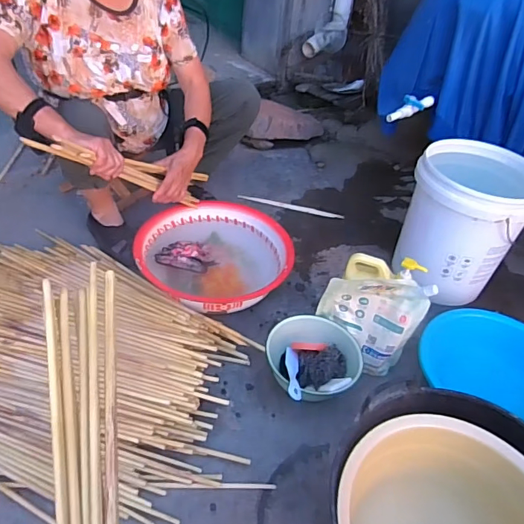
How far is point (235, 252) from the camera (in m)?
1.14
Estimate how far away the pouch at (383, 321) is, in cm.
98.5
